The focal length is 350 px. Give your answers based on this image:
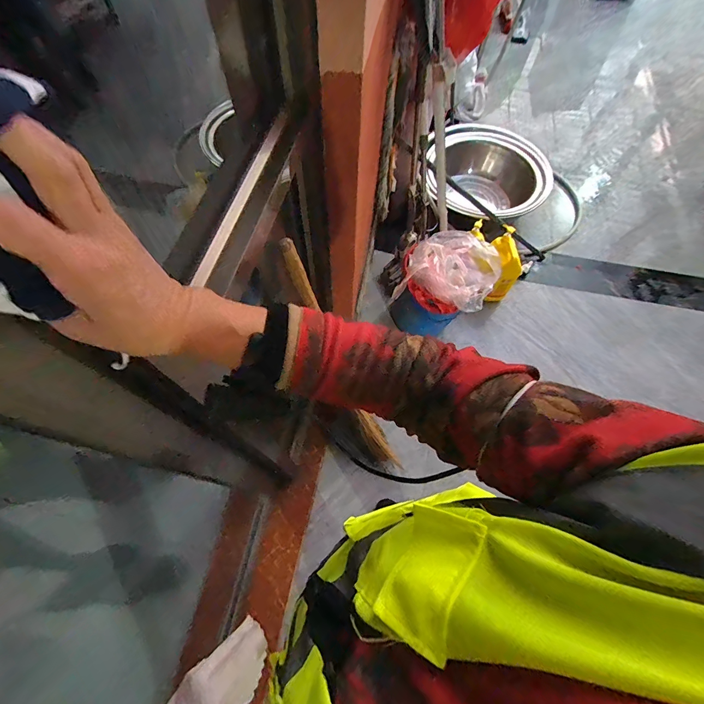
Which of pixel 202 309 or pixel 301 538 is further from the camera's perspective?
pixel 301 538

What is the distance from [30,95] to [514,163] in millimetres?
2661

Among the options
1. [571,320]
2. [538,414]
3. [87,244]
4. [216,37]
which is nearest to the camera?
[87,244]

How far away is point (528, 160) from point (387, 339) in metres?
2.54

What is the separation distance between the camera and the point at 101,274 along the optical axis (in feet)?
0.67

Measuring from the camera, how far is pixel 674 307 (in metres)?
2.00

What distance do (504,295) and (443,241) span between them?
0.77 m

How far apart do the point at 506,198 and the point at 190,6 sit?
230.9cm

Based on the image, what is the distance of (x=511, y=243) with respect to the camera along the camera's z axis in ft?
5.43

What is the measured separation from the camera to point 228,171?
0.78 m

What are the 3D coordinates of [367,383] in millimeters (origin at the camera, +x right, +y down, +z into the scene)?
(14, 27, 303)

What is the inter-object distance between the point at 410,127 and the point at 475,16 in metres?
0.38

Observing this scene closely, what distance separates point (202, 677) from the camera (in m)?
0.43

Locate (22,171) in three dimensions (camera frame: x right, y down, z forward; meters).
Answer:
(-0.161, -0.088, 0.170)

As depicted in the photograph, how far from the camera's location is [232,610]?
111.9 cm

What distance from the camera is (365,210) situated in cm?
147.8

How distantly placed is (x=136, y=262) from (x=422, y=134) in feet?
4.73

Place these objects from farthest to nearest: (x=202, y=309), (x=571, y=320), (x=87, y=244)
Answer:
(x=571, y=320) > (x=202, y=309) > (x=87, y=244)

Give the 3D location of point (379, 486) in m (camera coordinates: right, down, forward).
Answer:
(0.108, 0.527, 1.367)

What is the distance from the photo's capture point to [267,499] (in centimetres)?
124.7

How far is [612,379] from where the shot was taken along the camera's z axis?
178.9cm

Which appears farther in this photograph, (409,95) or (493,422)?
(409,95)

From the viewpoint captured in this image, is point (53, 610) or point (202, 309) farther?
point (53, 610)
